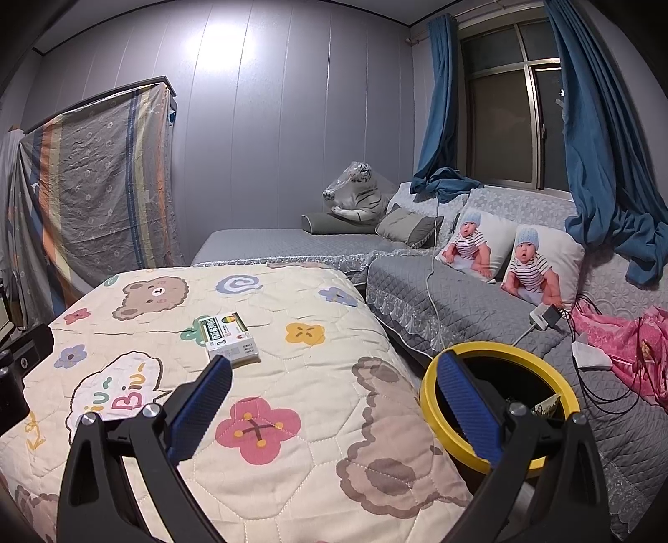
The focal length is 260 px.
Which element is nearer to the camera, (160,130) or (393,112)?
(160,130)

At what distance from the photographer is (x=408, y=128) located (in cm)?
221.8

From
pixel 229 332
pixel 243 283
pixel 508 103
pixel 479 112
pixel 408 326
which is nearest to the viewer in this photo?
pixel 229 332

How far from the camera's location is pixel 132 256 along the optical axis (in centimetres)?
127.6

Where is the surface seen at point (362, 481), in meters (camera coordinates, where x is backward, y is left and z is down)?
(-0.161, -0.022, 0.157)

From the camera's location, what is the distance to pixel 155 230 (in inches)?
51.41

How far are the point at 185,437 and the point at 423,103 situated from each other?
2881 mm

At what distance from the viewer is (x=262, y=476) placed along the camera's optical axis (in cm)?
16.1

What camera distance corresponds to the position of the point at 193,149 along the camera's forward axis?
64.18 inches

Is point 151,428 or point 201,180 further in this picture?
point 201,180

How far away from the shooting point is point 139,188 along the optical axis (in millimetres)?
1169

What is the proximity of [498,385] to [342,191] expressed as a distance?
1859mm

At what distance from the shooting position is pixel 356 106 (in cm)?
196.0

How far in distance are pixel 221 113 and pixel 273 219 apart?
1.053m

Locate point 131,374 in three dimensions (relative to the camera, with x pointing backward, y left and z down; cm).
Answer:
(-25.2, 27.7, 12.2)

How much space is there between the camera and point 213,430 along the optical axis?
20.2 centimetres

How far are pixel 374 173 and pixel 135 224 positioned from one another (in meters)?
1.872
